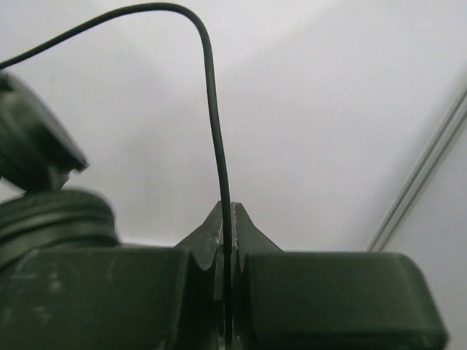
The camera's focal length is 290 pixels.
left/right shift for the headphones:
left 7.7 cm
